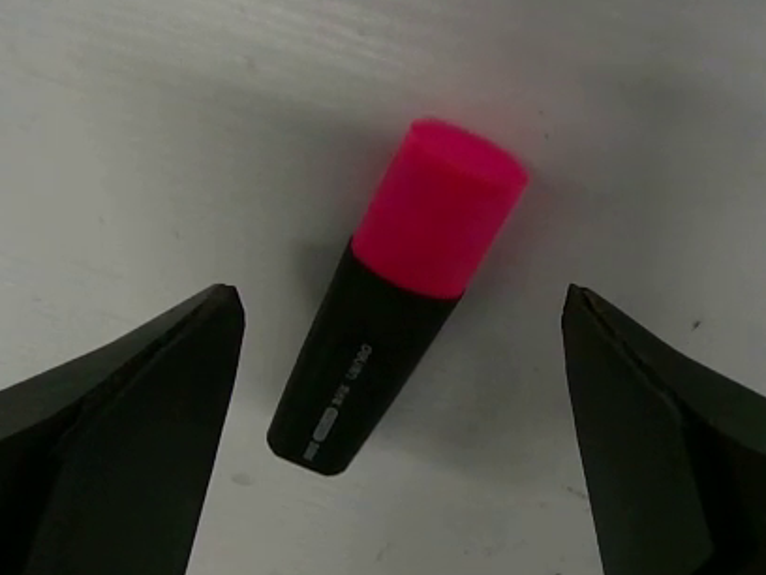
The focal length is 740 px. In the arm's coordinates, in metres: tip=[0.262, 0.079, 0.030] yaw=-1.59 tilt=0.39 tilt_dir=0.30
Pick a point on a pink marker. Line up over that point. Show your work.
Pink marker: pixel (451, 188)
Where the gripper would land: (407, 282)
Gap right in the picture ~ 0.009 m
Gap up in the picture ~ 0.022 m
Picture right, in the arm's axes = (cos(yaw), sin(yaw)) = (cos(-1.59), sin(-1.59)) = (-0.019, -1.000)
Picture up, in the arm's axes = (-sin(yaw), cos(yaw)) = (1.000, -0.019)
Move = gap right * picture right + gap up * picture up = 0.009 * (-0.019, -1.000) + 0.022 * (1.000, -0.019) = (0.022, -0.009) m
Target = tip + move = (0.262, 0.079) + (0.022, -0.009) = (0.284, 0.070) m
Length of the move = sqrt(0.022**2 + (-0.009)**2) = 0.024 m
Lined up before the move (within 0.02 m)? 0.024 >= 0.02, so no
